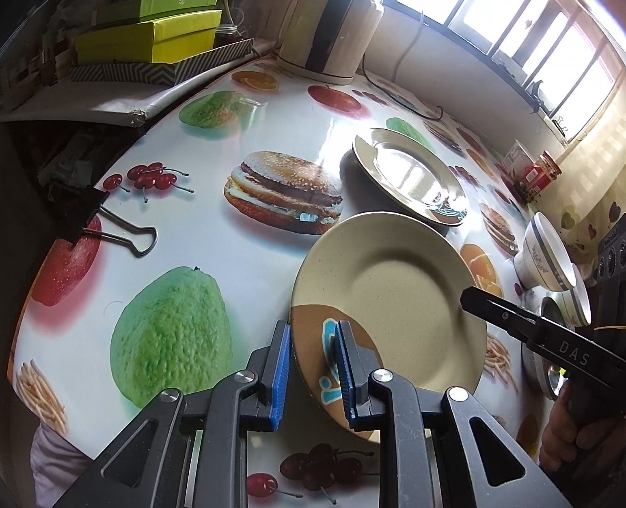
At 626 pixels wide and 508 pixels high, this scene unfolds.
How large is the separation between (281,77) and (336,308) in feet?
1.165

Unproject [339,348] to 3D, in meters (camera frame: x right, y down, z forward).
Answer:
(0.011, 0.041, 0.101)

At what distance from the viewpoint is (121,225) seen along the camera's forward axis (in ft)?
0.451

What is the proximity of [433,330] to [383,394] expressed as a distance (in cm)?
10.3

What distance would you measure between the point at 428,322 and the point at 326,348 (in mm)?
83

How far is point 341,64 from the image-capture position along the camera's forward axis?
0.323m

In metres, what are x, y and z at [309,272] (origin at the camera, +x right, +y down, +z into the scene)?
(-0.002, 0.010, 0.133)

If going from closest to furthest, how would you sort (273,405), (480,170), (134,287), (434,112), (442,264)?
1. (273,405)
2. (134,287)
3. (442,264)
4. (480,170)
5. (434,112)

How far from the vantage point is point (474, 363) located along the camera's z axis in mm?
139

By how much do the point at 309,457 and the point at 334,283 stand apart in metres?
0.103

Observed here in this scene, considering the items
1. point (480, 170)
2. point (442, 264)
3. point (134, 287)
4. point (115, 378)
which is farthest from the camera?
point (480, 170)

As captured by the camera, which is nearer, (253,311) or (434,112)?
(253,311)

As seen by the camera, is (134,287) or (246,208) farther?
(246,208)

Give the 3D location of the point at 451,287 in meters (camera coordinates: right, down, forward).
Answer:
(0.105, 0.024, 0.167)

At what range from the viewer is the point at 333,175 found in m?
0.218

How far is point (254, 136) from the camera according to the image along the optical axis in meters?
0.218

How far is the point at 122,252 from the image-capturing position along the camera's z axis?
0.129 metres

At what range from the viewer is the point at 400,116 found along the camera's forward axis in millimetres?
358

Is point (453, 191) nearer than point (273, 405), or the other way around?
point (273, 405)

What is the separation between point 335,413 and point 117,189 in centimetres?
21.6

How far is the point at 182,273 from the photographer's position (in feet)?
0.450

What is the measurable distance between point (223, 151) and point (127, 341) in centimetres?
16.9

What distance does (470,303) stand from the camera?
15.0 centimetres
